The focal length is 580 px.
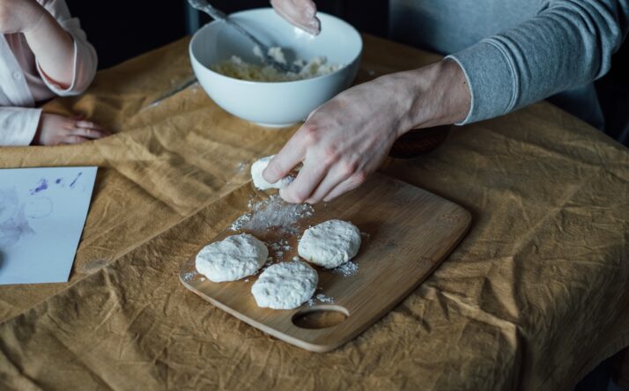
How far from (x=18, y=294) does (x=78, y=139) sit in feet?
1.37

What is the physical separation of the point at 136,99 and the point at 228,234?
22.0 inches

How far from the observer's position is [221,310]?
0.83 metres

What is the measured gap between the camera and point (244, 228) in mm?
956

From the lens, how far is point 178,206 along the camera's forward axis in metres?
1.04

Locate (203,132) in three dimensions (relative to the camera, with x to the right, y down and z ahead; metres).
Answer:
(-0.24, -0.13, 1.24)

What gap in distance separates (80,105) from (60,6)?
0.24 m

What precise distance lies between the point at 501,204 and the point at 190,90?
75 centimetres

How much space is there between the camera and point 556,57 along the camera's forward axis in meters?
1.01

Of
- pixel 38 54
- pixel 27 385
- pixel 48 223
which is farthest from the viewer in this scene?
pixel 38 54

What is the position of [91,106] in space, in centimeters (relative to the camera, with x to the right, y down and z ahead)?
(-50, -20, 129)

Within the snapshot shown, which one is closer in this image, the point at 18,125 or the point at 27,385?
the point at 27,385

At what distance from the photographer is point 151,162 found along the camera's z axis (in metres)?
1.14

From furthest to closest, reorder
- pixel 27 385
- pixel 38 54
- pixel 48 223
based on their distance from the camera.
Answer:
pixel 38 54 > pixel 48 223 > pixel 27 385

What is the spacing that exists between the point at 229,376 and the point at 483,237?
47 cm

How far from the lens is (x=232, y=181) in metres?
1.10

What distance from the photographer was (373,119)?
91 cm

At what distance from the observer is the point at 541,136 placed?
1.20 meters

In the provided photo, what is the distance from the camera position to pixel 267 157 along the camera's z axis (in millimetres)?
1070

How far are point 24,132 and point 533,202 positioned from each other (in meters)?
0.98

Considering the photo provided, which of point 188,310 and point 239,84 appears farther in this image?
point 239,84

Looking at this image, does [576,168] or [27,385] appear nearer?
[27,385]

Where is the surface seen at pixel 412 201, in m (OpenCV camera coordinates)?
(0.17, 0.01, 1.01)
